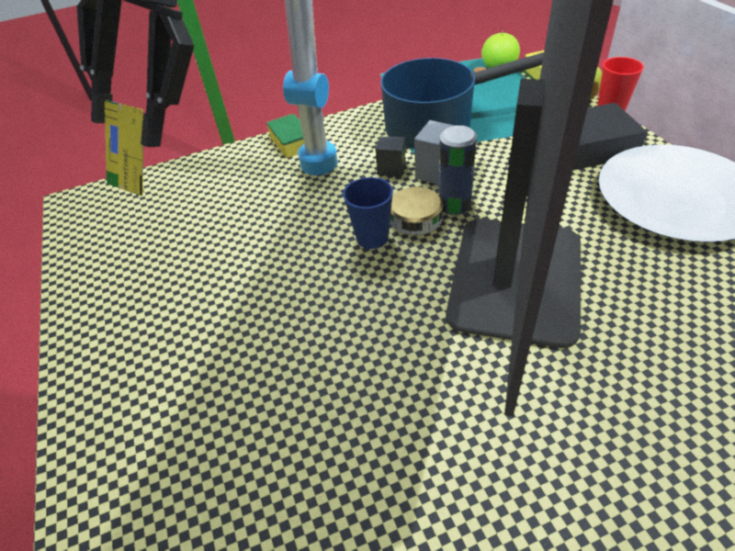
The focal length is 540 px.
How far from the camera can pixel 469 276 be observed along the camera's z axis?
0.75m

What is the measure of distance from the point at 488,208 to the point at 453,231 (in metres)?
0.08

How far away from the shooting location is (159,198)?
947 millimetres

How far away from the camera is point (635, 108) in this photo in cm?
127.6

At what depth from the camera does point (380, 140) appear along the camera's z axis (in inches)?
36.21

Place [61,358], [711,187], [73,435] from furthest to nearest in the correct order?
[711,187]
[61,358]
[73,435]

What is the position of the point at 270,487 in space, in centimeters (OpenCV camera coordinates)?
(-10.4, 22.7, 57.5)

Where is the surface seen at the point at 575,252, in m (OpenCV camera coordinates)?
(0.297, -0.033, 0.764)

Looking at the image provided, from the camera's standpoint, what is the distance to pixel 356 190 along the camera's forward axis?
0.80m

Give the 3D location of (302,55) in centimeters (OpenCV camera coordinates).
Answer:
(-9.9, -33.7, 81.9)

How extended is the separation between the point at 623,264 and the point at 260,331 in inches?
20.22

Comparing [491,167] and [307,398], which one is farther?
[491,167]

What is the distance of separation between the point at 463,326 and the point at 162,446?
39.0 cm

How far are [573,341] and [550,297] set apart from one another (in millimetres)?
72

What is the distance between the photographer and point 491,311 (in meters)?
0.70

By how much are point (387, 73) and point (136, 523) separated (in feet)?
2.71

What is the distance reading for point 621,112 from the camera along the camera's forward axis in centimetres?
92.6

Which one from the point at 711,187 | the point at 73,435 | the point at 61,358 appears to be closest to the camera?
the point at 73,435

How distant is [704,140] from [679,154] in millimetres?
323

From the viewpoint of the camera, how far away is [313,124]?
2.938 feet

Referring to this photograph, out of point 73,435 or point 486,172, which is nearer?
point 73,435

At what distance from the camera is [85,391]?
67.8 cm

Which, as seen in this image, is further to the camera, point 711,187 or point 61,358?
point 711,187
